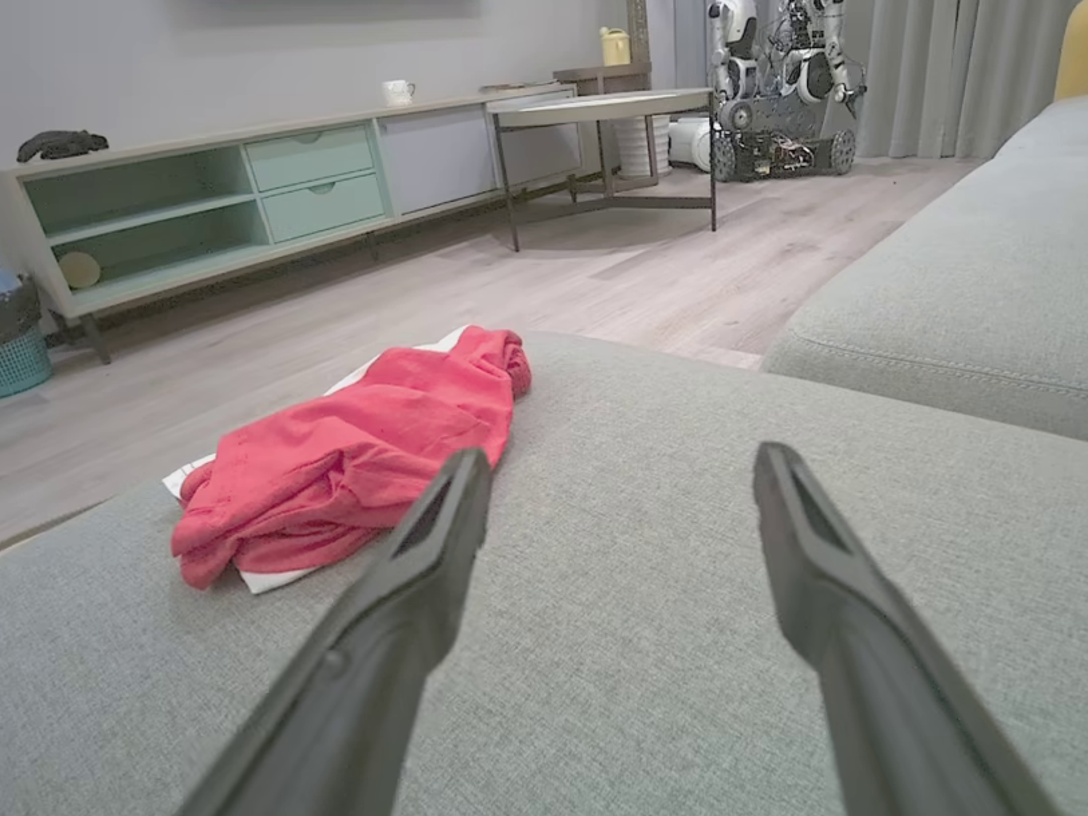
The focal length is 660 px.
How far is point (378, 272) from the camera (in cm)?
232.7
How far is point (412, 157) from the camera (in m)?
2.329
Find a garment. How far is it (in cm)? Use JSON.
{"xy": [317, 472], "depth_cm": 30.3}
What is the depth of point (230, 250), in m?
1.997
